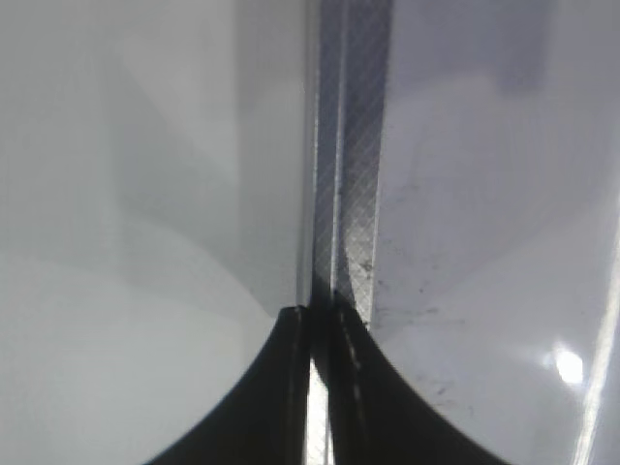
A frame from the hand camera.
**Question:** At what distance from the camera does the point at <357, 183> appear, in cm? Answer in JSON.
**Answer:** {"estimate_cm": 12.4}

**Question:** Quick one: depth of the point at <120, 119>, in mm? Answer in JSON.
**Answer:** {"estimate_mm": 112}

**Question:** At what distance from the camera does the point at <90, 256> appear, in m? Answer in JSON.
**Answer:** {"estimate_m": 0.121}

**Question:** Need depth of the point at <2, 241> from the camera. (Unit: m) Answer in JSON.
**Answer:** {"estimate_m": 0.116}

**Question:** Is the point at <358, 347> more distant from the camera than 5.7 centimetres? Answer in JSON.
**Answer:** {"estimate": true}

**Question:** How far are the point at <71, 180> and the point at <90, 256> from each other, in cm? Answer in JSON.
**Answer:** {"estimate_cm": 2.0}

